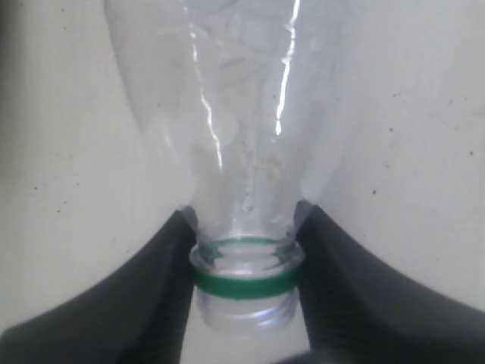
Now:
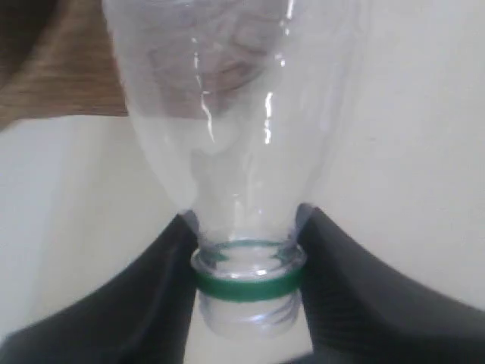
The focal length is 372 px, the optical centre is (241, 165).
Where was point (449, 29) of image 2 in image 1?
out of view
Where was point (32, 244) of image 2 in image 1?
out of view
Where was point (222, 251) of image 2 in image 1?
moved
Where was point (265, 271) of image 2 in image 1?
moved
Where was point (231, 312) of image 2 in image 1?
moved
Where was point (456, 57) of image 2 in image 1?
out of view
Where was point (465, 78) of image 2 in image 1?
out of view
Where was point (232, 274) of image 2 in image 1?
moved
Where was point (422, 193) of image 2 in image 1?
hidden
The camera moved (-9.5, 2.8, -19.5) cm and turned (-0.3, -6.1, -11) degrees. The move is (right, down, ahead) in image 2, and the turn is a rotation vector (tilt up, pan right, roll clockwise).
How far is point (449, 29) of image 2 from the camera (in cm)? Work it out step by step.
In image 1: out of view, so can't triangulate
Depth by eye ≈ 30.6 cm
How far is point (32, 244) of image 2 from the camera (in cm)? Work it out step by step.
In image 1: out of view, so can't triangulate
Depth by eye ≈ 56.6 cm
